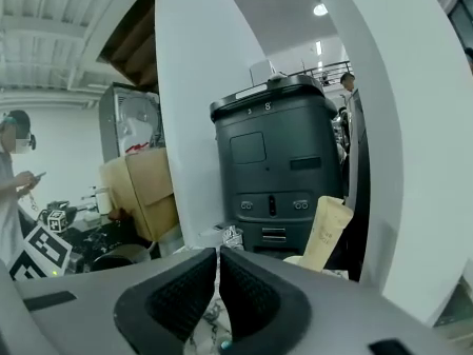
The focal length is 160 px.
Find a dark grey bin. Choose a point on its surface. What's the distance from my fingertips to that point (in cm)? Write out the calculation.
Where the fingertips would meet: at (209, 242), depth ≈ 10.7 cm
Dark grey bin: at (276, 159), depth ≈ 59.3 cm
Ahead = object depth − fingertip depth = 59.3 − 10.7 = 48.6 cm
Right of the fingertips ≈ 22.6 cm
Down from the fingertips ≈ -8.4 cm
Distance = √(ahead² + right² + down²) = √(48.6² + 22.6² + (-8.4)²) = 54.3 cm
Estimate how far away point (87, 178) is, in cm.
244.6
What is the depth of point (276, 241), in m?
0.62
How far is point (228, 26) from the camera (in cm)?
144.8
